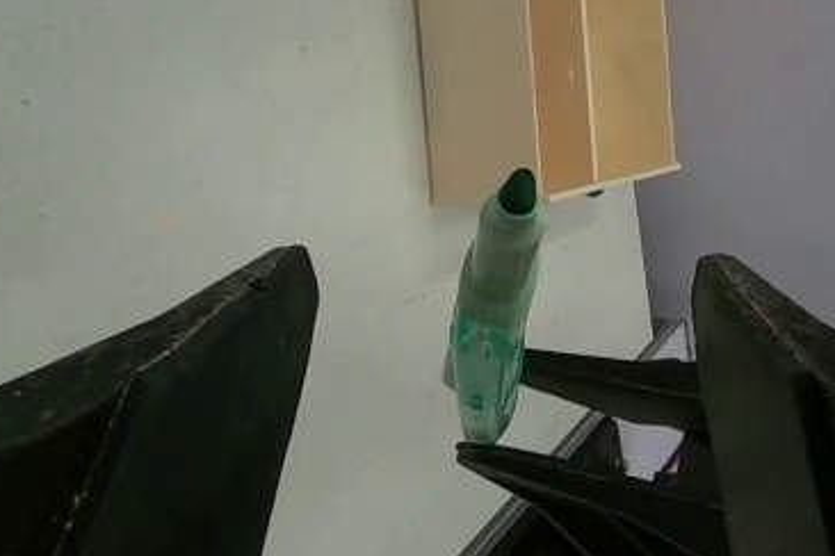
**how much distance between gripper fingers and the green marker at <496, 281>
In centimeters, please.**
1.1 centimeters

